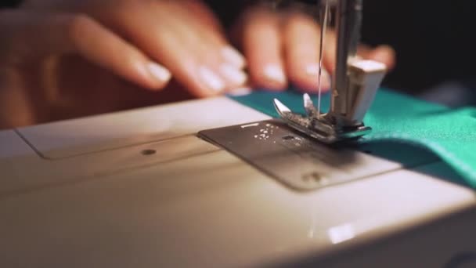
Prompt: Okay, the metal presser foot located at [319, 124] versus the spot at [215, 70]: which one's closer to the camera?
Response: the metal presser foot located at [319, 124]

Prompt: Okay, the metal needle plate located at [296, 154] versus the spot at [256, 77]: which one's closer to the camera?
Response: the metal needle plate located at [296, 154]

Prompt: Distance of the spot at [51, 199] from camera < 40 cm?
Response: yes

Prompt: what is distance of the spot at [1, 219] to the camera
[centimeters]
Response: roughly 21.5 cm

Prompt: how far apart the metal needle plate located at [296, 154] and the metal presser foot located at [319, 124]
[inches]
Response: roughly 0.7 in

